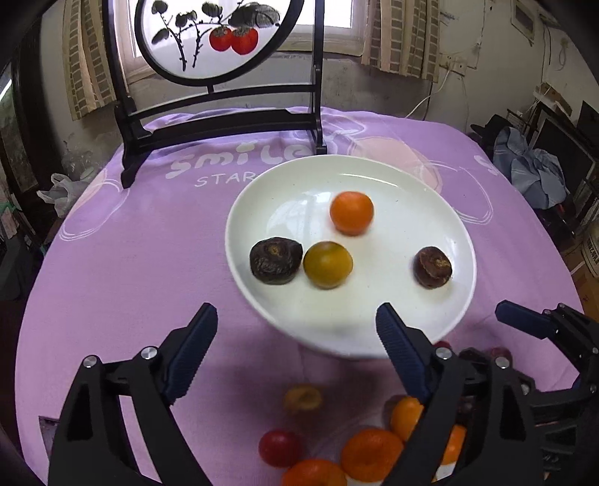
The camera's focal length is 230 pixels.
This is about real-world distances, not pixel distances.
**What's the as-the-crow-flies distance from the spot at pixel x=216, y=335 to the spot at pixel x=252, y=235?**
10.2 centimeters

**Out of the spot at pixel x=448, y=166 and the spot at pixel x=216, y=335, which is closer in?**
The spot at pixel x=216, y=335

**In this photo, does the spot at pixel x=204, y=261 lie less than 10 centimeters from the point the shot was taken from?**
No

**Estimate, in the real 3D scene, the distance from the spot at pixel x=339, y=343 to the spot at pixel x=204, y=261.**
15.0 centimeters

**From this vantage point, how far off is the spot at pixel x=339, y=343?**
15.6 centimeters

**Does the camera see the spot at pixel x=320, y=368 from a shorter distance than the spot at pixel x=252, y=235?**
Yes

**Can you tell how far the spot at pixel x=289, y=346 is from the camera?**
17.1 centimeters

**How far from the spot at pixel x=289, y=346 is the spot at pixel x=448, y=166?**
39.4 centimeters

